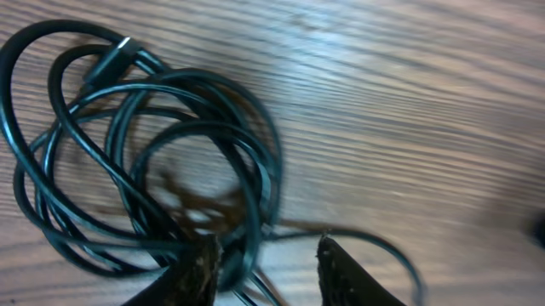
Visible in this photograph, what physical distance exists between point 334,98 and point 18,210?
188mm

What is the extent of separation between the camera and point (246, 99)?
148mm

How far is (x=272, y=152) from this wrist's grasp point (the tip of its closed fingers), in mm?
71

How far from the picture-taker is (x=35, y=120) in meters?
0.14

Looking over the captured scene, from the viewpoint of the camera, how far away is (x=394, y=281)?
18.6cm

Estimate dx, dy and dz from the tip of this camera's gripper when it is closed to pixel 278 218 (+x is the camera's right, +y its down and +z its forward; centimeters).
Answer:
(0.4, 0.5, 7.2)

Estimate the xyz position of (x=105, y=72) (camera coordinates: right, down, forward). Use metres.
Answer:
(-0.083, -0.040, 0.136)

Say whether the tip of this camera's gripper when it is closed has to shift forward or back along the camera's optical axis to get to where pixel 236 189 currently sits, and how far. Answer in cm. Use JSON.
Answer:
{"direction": "forward", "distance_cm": 6.6}

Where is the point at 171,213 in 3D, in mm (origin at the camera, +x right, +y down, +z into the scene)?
(-60, 35, 162)

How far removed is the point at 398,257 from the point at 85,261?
0.634 ft

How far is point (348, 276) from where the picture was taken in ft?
0.21

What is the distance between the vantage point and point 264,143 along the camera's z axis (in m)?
0.15

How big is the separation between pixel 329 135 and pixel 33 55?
158 millimetres

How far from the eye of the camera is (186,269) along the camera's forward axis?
0.07 metres

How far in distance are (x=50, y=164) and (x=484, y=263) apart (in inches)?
10.83

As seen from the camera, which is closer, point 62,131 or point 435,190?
point 62,131

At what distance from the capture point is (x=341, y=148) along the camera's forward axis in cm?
16.1

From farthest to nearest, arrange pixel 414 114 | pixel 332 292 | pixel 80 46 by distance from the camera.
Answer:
pixel 414 114 → pixel 80 46 → pixel 332 292

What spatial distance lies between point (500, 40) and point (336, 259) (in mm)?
164

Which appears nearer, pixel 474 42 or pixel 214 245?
pixel 214 245

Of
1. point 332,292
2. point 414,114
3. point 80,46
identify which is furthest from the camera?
point 414,114

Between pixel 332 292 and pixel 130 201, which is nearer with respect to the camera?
pixel 332 292

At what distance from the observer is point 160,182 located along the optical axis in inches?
6.17

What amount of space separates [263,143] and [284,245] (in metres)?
0.07

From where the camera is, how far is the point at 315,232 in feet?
0.56

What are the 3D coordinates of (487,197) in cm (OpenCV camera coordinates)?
(13.8, 2.9, 17.7)

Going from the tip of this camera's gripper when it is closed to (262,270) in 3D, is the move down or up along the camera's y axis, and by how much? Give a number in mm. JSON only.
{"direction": "down", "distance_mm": 41}
